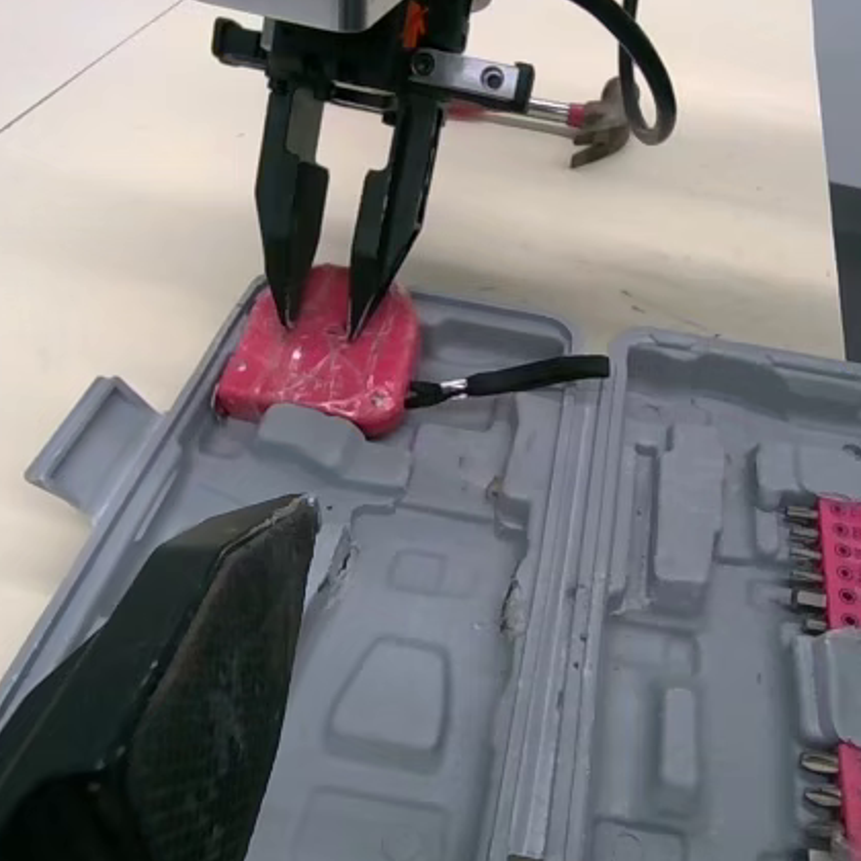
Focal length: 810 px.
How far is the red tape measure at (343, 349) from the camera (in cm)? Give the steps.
Actual size ≈ 5.7 cm
Endpoints: (242, 335), (414, 360)
Size in the image = sqrt((414 - 242)^2 + (360 - 335)^2) = 174 px
Distance from the camera = focal length * actual size / size in the image = 810 * 5.7 / 174 = 26.5 cm
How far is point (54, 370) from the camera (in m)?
0.283
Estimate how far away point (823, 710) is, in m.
0.201
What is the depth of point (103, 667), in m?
0.061
